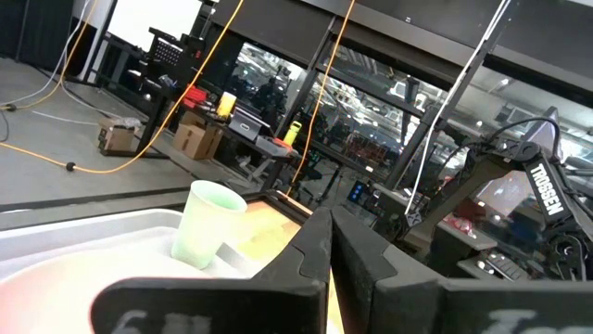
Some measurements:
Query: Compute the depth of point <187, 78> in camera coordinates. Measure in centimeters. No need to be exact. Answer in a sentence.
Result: The camera's distance to point <187, 78> comes out to 211cm.
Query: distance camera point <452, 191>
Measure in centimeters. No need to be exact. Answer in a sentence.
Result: In this image, the depth of point <452, 191> is roughly 64cm.
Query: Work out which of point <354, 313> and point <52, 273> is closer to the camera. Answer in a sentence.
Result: The nearer to the camera, of point <354, 313> and point <52, 273>, is point <354, 313>.
